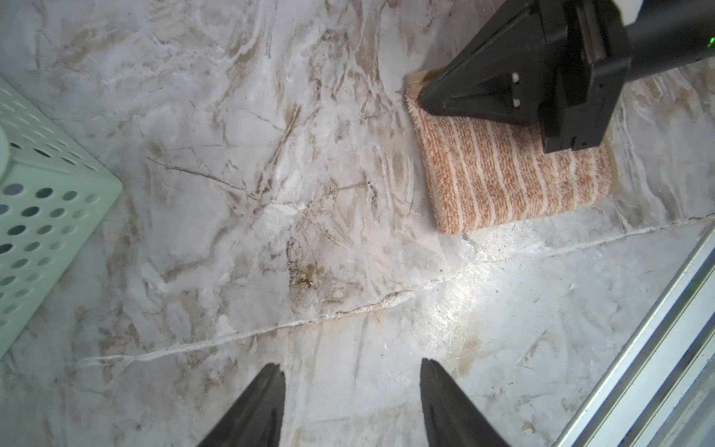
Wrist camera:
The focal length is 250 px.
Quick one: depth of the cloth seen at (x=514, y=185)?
19.7 centimeters
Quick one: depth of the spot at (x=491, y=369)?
20.5 centimeters
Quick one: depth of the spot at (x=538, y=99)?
15.2 centimeters
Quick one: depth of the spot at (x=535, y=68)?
13.6 centimeters
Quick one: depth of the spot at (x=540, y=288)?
20.5 centimeters
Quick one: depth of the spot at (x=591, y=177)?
19.3 centimeters
